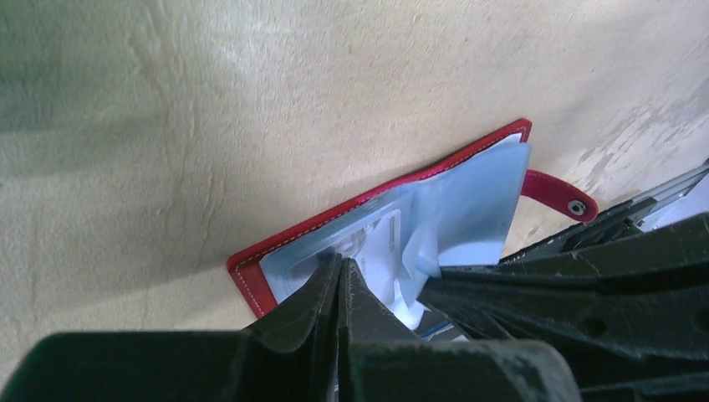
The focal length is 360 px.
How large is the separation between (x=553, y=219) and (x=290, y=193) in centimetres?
28.4

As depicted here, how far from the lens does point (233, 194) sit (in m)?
0.12

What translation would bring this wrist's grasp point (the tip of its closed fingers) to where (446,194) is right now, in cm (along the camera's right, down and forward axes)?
(5.0, -2.9, 2.7)

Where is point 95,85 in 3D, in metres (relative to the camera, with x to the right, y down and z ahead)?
(-0.058, -0.026, 0.078)

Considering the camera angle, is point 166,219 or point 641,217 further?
point 641,217

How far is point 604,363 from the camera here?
0.13 meters

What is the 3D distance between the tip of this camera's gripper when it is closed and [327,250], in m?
0.008

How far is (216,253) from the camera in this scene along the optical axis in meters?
0.13

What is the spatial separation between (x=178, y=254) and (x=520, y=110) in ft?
0.54

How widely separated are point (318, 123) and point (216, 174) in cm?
3.6

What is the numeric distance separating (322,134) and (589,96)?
0.564 feet

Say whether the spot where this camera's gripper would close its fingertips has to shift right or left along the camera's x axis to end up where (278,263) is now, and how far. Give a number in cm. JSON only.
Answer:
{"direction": "left", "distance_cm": 2.5}

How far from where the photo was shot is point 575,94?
19.4 centimetres

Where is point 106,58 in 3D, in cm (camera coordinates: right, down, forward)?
(-5.4, -3.1, 7.6)

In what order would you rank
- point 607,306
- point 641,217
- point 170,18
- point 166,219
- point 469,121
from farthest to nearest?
point 641,217 → point 469,121 → point 607,306 → point 166,219 → point 170,18

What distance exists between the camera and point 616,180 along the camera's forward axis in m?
0.35

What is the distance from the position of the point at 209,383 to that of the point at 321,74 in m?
0.09

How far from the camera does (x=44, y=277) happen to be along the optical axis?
101 millimetres

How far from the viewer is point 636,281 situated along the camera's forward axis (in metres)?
0.13

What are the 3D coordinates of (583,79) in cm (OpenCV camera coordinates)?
(11.8, -6.6, 18.7)

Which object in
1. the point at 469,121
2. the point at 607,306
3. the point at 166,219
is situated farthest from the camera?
the point at 469,121

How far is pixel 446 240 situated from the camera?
0.631 feet

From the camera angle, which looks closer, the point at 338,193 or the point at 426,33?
the point at 426,33

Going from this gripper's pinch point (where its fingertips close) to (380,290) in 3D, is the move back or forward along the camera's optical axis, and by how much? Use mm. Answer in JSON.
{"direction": "forward", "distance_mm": 34}

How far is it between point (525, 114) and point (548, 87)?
0.051 ft

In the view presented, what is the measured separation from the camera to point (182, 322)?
0.476 ft

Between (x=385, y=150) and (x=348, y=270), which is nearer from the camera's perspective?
(x=348, y=270)
